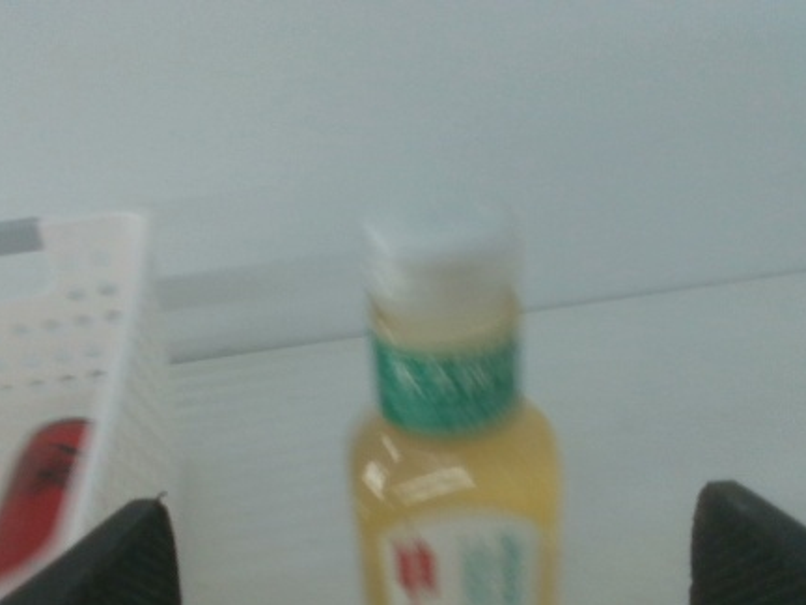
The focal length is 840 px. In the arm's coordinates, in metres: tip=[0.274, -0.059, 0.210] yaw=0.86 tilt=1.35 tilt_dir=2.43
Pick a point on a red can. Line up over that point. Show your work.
Red can: pixel (30, 503)
Where the gripper would land: below the image
Offset right in the image ~ -0.184 m
Offset up in the image ~ 0.207 m
Image right, in the arm's axes = (cos(yaw), sin(yaw)) = (cos(0.86), sin(0.86)) = (0.652, 0.758)
Image up, in the arm's axes = (-sin(yaw), cos(yaw)) = (-0.758, 0.652)
Move = offset right * image right + offset up * image up = -0.184 * (0.652, 0.758) + 0.207 * (-0.758, 0.652) = (-0.277, -0.005) m
New position = tip + move = (0.274, -0.059) + (-0.277, -0.005) = (-0.003, -0.064) m
Length of the move = sqrt((-0.277)**2 + (-0.005)**2) = 0.277 m
Lined up before the move (within 0.02 m)? 0.277 >= 0.02, so no
